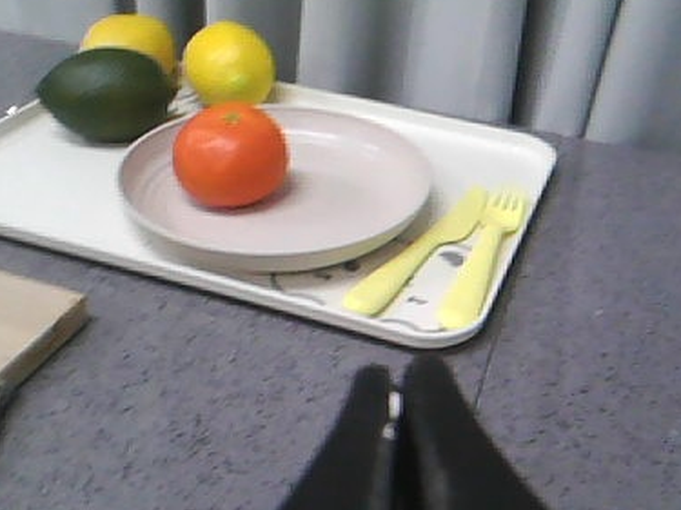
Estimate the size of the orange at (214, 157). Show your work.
True size ~ 7.0 cm
Opposite edges: (173, 166), (285, 144)
Size in pixels = sqrt((285 - 173)**2 + (166 - 144)**2) = 114 px
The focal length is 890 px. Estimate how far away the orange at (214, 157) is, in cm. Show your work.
Distance from the camera = focal length * true size / size in pixels = 890 * 7.0 / 114 = 54.6 cm
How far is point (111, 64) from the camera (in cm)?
61.1
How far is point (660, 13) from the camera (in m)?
0.660
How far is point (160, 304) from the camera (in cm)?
48.5
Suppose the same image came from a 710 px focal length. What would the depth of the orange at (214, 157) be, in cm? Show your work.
Distance from the camera = focal length * true size / size in pixels = 710 * 7.0 / 114 = 43.6 cm
